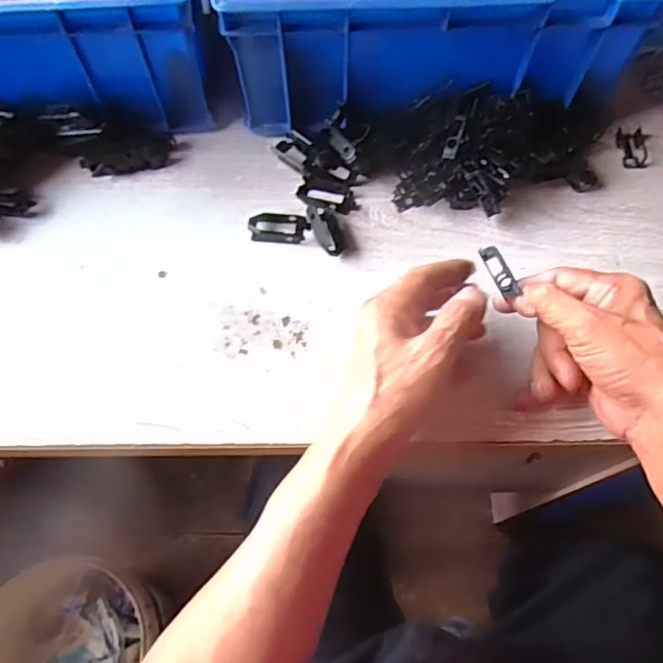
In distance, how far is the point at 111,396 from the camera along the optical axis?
0.390m

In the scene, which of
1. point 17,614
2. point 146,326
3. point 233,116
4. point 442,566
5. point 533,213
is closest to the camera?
point 146,326

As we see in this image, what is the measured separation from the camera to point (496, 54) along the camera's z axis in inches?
17.32

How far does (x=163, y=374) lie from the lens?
0.395 meters

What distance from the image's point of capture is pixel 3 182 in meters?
0.441

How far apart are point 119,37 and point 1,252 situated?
0.194 metres

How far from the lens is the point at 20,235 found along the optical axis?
44.5 centimetres

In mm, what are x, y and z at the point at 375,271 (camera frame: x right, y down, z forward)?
(35, -48, 431)

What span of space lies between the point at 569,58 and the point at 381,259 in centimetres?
23.0

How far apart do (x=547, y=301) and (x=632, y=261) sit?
15.6cm

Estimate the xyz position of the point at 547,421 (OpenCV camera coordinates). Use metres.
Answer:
(0.150, 0.063, 0.376)

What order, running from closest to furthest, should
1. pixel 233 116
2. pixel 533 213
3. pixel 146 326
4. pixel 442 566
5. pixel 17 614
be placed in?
pixel 146 326
pixel 533 213
pixel 233 116
pixel 17 614
pixel 442 566

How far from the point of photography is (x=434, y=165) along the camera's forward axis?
0.450m

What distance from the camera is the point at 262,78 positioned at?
17.39 inches

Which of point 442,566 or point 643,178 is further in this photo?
point 442,566

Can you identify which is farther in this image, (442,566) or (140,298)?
(442,566)

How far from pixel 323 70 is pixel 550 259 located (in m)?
0.238

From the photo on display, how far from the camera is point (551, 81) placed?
1.534 ft

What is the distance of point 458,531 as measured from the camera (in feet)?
3.619

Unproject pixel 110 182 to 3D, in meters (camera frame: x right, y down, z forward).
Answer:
(-0.193, -0.130, 0.470)

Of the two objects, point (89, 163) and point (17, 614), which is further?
point (17, 614)

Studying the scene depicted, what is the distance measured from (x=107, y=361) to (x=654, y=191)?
0.473 m

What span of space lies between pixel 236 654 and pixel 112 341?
236 mm
